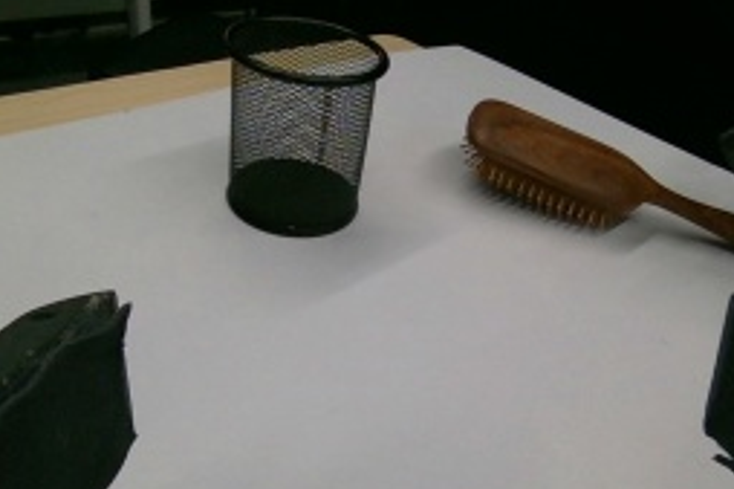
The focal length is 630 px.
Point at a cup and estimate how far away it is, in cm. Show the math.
Location: (281, 166)
Opposite edges: (307, 18), (307, 235)
Size in the image = 235 − 18 = 217 px
Physical size ≈ 12.8 cm
Depth = focal length × physical size ÷ size in the image = 630 × 12.8 ÷ 217 = 37.2 cm
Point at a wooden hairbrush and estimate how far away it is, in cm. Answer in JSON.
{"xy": [567, 177], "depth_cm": 41.6}
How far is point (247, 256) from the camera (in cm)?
35.6
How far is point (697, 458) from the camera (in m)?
0.298
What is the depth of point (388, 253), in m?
0.380
